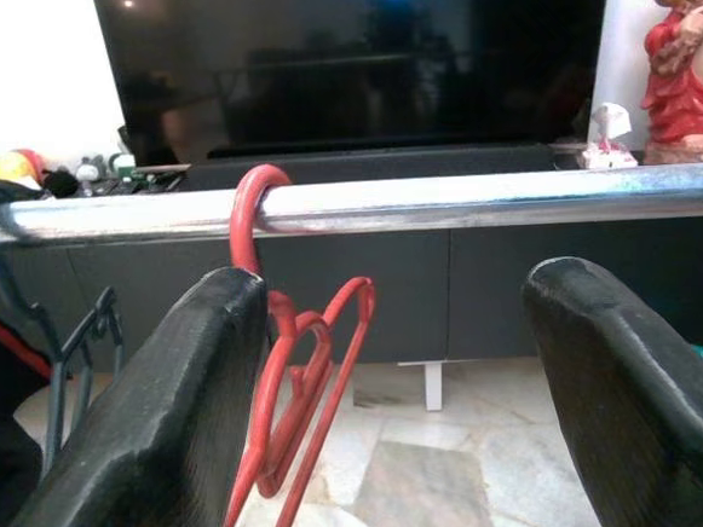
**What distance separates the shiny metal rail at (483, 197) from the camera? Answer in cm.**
22.2 centimeters.

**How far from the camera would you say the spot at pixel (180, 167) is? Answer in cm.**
114.4 centimeters.

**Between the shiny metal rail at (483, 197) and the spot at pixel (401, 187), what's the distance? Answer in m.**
0.038 meters.

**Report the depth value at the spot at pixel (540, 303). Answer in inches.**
3.6 inches.

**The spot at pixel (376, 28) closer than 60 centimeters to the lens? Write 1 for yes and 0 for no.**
0

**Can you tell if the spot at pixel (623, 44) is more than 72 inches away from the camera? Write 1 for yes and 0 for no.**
0

